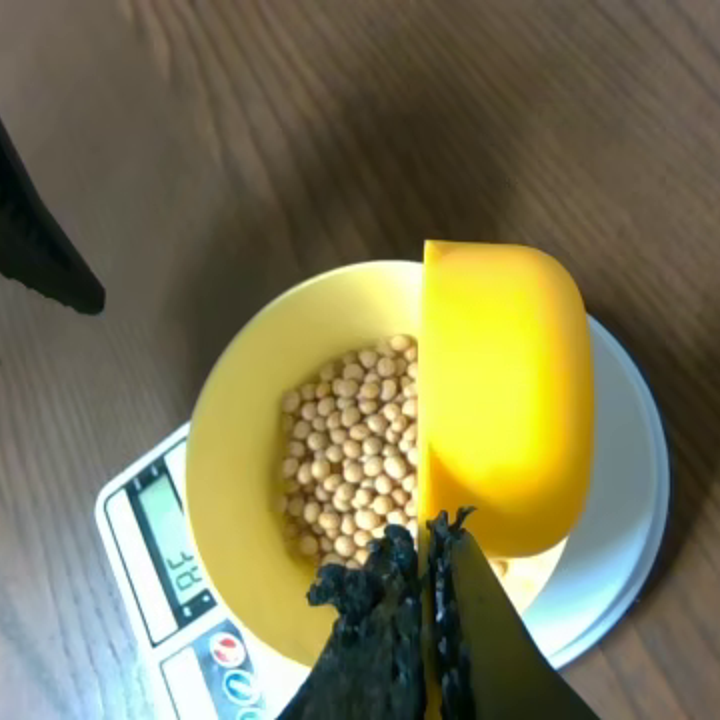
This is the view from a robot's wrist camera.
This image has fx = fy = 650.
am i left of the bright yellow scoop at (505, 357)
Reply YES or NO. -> YES
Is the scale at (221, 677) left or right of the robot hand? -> left
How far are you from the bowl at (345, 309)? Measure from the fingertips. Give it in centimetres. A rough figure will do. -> 13 cm
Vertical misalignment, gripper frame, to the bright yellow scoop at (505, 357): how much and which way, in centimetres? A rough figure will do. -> up by 2 cm
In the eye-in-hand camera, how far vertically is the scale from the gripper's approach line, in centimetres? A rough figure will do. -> down by 14 cm
